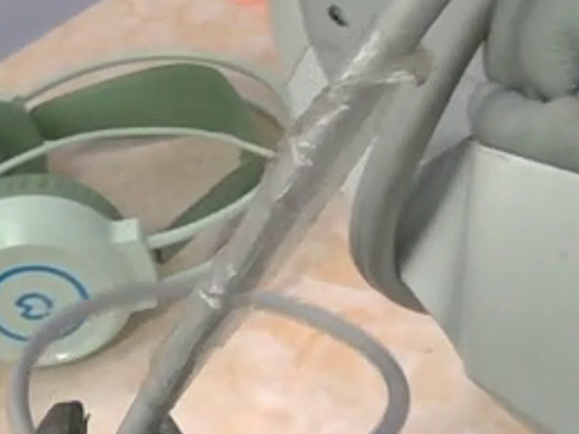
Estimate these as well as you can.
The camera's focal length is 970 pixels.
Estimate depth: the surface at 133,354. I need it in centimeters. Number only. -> 49.1
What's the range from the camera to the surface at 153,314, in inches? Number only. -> 19.9
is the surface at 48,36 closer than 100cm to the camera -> yes
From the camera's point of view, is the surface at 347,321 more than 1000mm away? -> no
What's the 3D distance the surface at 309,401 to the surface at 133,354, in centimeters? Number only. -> 9.8
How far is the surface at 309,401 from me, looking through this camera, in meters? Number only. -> 0.454
